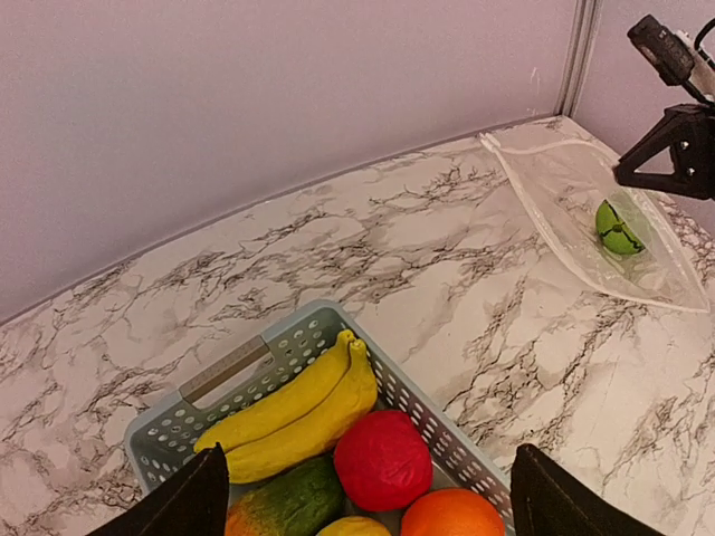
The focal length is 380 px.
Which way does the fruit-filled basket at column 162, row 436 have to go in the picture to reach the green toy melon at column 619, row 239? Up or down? up
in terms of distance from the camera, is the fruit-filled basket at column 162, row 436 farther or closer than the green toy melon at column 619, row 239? closer
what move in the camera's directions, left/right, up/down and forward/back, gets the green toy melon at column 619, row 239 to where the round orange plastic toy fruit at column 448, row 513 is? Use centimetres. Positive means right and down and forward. [-25.7, +19.9, -18.0]
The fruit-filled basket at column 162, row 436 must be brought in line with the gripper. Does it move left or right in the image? right
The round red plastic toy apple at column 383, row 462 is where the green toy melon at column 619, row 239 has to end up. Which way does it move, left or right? left
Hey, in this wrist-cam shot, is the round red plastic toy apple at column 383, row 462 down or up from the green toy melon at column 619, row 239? down
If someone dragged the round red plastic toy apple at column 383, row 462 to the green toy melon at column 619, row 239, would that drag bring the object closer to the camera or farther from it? farther
